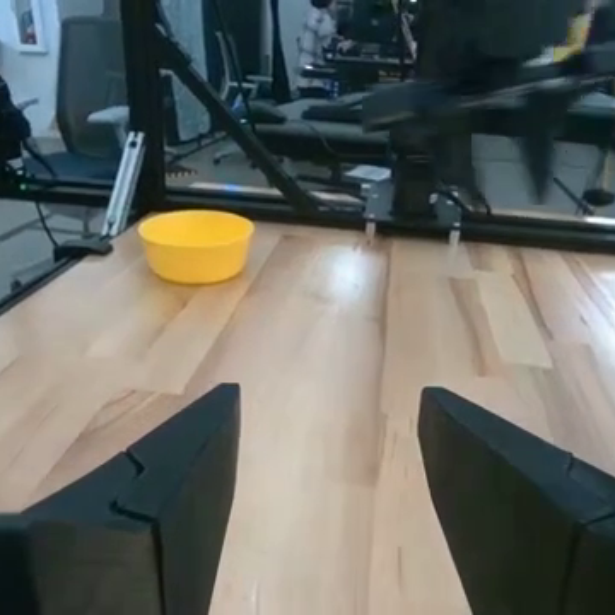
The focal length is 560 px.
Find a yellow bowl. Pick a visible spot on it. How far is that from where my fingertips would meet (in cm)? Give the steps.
Where the fingertips would meet: pixel (344, 405), depth ≈ 10.9 cm
Yellow bowl: pixel (209, 262), depth ≈ 56.3 cm
Forward = object depth − fingertip depth = 56.3 − 10.9 = 45.4 cm
Right of the fingertips ≈ -9.3 cm
Down from the fingertips ≈ -6.8 cm
Total distance = √(forward² + right² + down²) = √(45.4² + (-9.3)² + (-6.8)²) = 46.8 cm
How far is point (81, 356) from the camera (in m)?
0.442
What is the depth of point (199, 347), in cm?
46.1
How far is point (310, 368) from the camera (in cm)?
44.0
